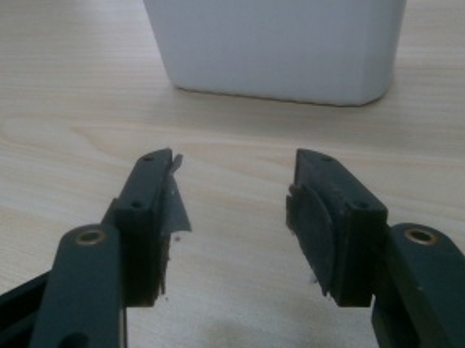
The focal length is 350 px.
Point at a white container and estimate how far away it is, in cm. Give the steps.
Position in the image: (277, 26)
Endpoints: (155, 31), (399, 31)
Apparent size = 399 - 155 = 244 px
Real size ~ 13.6 cm
Depth = focal length * real size / apparent size = 350 * 13.6 / 244 = 19.5 cm
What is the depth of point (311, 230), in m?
0.088
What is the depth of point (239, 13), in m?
0.187
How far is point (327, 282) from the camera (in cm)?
7.9
